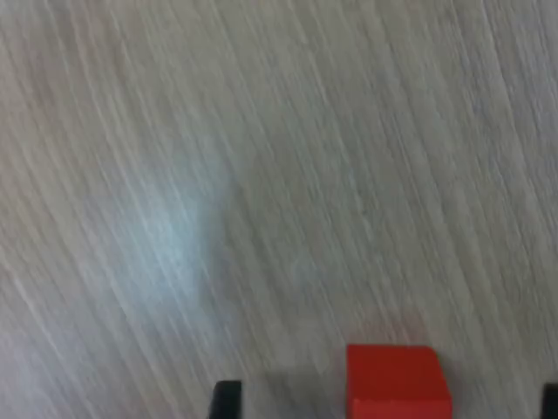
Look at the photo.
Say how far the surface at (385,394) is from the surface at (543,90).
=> ~87 mm
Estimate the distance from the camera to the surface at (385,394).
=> 139 mm from the camera.
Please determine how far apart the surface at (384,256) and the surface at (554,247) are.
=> I get 46 mm.
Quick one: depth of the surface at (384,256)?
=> Depth: 152 mm.
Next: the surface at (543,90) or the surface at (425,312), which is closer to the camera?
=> The surface at (543,90).
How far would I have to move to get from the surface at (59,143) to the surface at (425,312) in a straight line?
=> Around 114 mm, point to point.
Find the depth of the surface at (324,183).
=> Looks like 146 mm.
